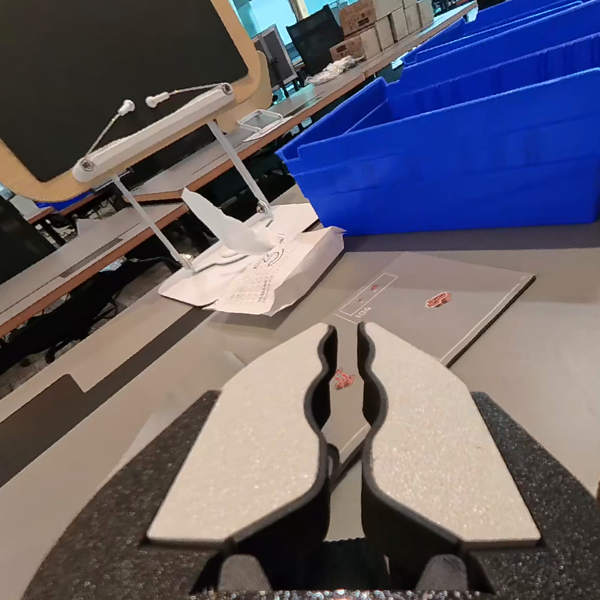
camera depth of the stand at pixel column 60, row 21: 49 centimetres
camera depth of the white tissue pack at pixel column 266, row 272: 39 centimetres
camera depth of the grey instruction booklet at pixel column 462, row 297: 27 centimetres
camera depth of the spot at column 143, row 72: 52 centimetres
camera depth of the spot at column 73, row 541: 6 centimetres
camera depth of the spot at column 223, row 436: 8 centimetres
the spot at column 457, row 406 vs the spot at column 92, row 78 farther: The spot at column 92, row 78
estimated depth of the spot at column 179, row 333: 43 centimetres
